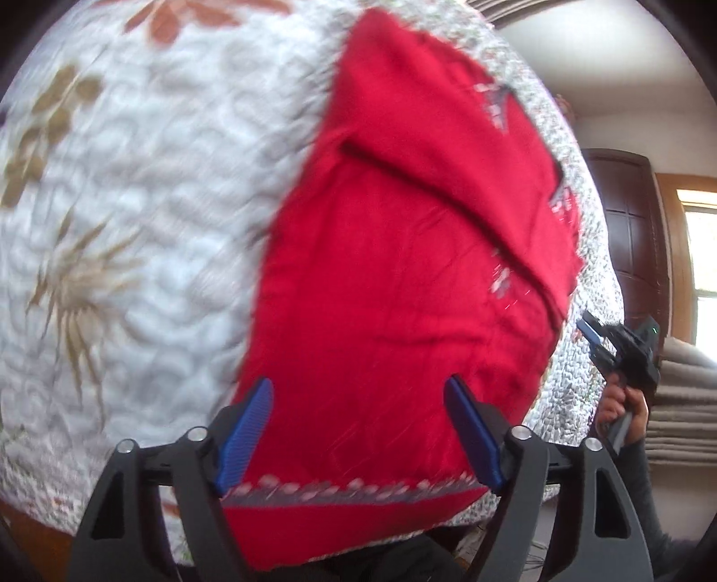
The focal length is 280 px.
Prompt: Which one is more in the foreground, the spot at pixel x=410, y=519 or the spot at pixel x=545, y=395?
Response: the spot at pixel x=410, y=519

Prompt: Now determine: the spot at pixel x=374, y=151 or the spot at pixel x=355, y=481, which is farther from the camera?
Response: the spot at pixel x=355, y=481

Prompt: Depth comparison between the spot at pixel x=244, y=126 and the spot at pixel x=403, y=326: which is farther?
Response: the spot at pixel x=403, y=326

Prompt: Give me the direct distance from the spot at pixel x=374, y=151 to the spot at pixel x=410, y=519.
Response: roughly 36.9 centimetres

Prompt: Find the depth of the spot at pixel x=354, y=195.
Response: roughly 15.8 centimetres

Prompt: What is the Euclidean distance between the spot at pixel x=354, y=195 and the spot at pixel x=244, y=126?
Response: roughly 8.0 centimetres

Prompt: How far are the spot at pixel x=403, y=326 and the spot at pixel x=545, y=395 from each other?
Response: roughly 42.0 centimetres

